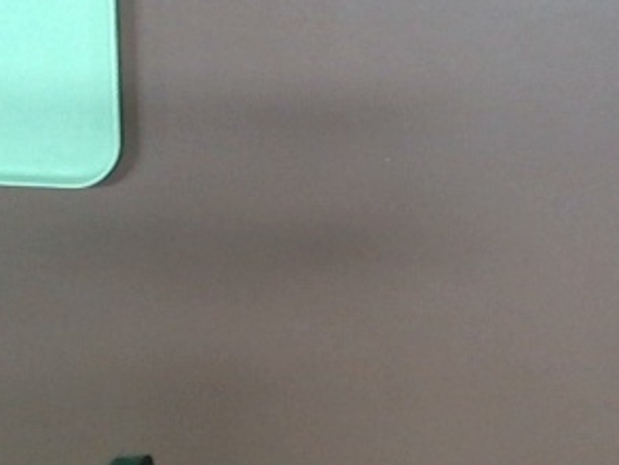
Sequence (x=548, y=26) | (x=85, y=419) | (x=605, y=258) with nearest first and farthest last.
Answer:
1. (x=548, y=26)
2. (x=605, y=258)
3. (x=85, y=419)

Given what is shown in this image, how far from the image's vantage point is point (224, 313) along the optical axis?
2.111ft

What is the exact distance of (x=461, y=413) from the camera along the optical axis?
0.632m

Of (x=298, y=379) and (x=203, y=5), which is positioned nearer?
(x=203, y=5)

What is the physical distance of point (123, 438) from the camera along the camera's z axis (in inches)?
27.14

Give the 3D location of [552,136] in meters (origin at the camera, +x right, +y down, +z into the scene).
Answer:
(0.171, -0.068, 0.559)

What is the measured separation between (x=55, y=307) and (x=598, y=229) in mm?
413

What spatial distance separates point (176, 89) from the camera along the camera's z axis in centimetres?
60.0

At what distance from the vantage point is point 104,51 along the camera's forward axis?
0.600m

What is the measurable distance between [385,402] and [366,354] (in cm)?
4.2

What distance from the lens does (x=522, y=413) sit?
2.043 ft

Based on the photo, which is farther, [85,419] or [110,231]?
[85,419]

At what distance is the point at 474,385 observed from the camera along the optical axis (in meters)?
0.624

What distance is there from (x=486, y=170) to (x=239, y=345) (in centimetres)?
23.1

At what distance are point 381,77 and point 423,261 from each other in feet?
0.454

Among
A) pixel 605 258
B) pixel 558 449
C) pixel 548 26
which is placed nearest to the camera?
pixel 548 26

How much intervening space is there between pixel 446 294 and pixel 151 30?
28.4cm

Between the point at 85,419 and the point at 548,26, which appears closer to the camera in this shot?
the point at 548,26

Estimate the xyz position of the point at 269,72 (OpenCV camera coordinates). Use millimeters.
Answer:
(-27, -113, 585)

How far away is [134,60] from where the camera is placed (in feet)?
1.968

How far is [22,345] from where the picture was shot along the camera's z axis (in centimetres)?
68.1

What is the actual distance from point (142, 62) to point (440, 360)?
308 millimetres

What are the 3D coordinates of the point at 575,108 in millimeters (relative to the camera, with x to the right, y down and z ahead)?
(186, -86, 550)
